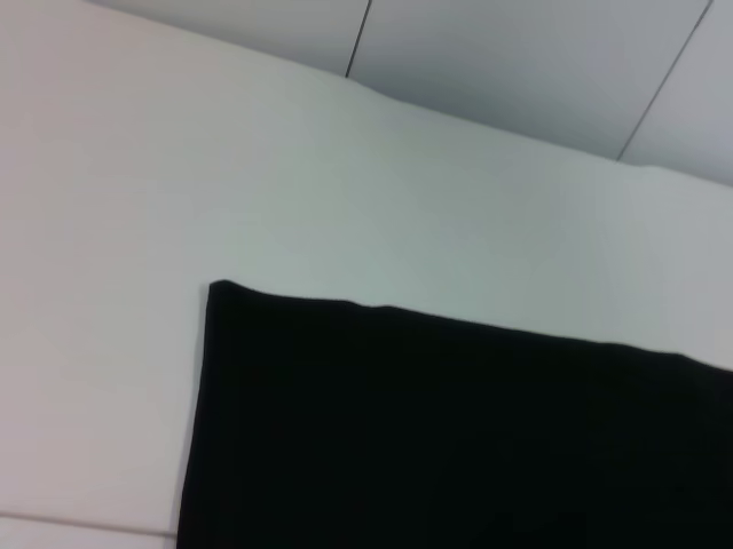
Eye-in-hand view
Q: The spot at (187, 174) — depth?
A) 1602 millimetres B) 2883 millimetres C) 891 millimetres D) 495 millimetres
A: D)
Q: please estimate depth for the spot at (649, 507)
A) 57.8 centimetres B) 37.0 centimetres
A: B)
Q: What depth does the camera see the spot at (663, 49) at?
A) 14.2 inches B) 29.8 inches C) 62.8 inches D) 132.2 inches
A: B)
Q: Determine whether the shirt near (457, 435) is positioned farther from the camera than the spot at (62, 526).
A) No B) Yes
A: B)
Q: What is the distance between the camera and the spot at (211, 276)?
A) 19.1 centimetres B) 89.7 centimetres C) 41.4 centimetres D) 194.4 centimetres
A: C)
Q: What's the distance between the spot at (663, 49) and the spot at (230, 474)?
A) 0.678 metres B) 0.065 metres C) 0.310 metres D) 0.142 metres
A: A)
